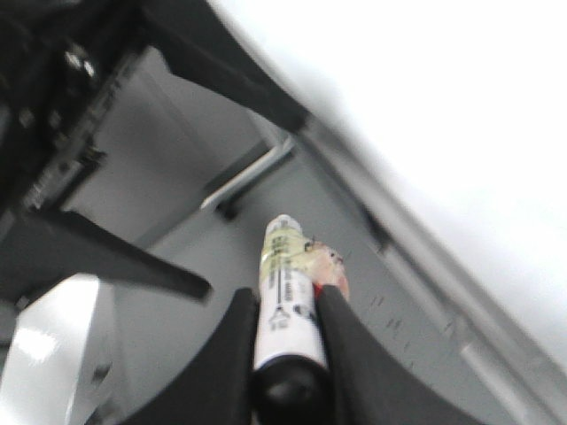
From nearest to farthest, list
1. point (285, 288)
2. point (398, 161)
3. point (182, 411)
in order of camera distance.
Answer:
point (182, 411)
point (285, 288)
point (398, 161)

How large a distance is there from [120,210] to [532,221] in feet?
3.92

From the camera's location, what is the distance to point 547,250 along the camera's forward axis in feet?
0.64

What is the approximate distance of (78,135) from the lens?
0.508 ft

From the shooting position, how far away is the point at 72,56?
5.96 inches

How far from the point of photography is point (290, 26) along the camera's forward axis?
0.33m

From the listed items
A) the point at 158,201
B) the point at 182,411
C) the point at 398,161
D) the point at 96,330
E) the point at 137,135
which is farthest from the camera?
the point at 158,201

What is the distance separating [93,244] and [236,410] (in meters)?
0.12

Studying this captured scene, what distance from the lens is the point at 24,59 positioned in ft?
0.45

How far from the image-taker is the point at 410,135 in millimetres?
247

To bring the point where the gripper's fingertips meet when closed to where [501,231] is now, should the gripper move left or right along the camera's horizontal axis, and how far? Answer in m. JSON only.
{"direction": "right", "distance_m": 0.103}

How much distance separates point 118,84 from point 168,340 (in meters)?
1.20

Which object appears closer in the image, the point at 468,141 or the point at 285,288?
the point at 285,288

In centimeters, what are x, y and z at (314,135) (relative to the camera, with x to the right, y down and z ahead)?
(2.0, -4.9, 31.3)

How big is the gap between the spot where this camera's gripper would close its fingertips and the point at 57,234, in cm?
9.6

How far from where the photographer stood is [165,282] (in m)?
0.17

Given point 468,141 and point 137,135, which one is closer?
point 468,141

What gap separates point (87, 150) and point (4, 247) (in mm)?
45

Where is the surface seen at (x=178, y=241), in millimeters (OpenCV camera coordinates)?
(-352, 123, 1406)

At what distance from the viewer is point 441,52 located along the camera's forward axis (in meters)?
0.22

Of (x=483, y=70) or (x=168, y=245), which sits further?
(x=168, y=245)

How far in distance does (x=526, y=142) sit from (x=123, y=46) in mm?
175

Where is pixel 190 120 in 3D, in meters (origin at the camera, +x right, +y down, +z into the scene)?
(-0.251, -0.215, 1.132)

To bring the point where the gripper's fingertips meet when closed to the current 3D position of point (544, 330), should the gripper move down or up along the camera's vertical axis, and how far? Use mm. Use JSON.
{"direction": "down", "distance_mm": 26}

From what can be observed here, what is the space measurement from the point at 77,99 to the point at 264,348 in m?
0.12

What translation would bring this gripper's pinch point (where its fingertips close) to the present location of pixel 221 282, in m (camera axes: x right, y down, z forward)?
(-0.197, 0.201, 1.169)

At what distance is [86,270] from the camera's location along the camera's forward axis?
0.544 feet
